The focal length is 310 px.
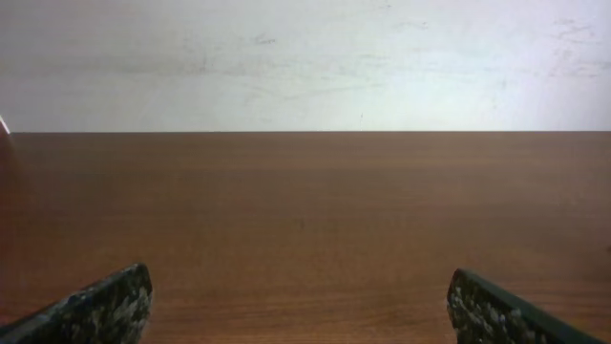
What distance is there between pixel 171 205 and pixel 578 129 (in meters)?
0.794

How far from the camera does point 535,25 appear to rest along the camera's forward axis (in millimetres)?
540

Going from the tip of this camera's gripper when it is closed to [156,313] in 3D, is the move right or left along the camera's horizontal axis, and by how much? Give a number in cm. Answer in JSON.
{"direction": "left", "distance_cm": 13.1}

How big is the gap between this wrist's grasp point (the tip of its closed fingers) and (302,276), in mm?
226

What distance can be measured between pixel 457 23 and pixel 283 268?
20.01 inches

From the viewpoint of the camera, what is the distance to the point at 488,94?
60.0 centimetres

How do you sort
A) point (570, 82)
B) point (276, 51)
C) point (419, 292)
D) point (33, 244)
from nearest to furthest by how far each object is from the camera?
point (419, 292) < point (33, 244) < point (276, 51) < point (570, 82)

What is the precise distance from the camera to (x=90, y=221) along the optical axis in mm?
379

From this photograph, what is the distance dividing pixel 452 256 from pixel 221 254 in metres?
0.249

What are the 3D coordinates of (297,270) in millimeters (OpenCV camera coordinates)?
(-9, 100, 316)

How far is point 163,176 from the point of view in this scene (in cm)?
47.1

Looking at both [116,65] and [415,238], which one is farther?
[116,65]

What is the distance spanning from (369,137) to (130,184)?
42.1cm

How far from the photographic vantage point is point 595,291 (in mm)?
296

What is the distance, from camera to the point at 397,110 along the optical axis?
2.007 feet

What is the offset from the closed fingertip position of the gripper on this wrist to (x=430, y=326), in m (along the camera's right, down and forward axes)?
(0.107, 0.098, 0.169)

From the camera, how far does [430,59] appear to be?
0.565 metres

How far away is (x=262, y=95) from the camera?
590 mm

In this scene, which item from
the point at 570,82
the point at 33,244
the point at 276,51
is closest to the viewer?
the point at 33,244

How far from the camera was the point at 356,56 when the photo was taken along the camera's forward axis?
56.0 cm

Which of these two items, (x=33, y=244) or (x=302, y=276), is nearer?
(x=302, y=276)

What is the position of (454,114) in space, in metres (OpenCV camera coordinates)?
(0.298, -0.117, 0.618)

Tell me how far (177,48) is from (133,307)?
557 mm

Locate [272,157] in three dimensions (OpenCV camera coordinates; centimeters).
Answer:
(-5.7, -2.6, 52.7)

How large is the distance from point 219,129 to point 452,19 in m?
0.472

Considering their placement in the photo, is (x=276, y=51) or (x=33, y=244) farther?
(x=276, y=51)

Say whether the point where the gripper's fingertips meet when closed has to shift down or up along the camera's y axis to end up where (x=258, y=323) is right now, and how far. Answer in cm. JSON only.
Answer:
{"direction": "down", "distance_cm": 9.6}
